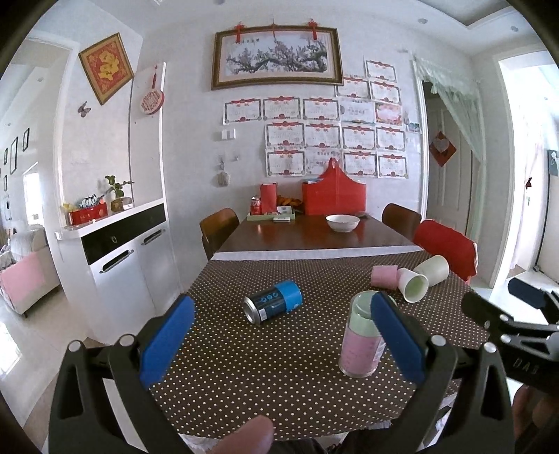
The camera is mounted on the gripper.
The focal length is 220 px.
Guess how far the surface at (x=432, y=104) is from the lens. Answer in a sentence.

From where the picture was taken, the surface at (x=432, y=104) is about 1.78m away.

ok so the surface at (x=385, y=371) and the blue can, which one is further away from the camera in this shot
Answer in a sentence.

Comparing the surface at (x=385, y=371) with the blue can, the object at greater depth is the blue can.

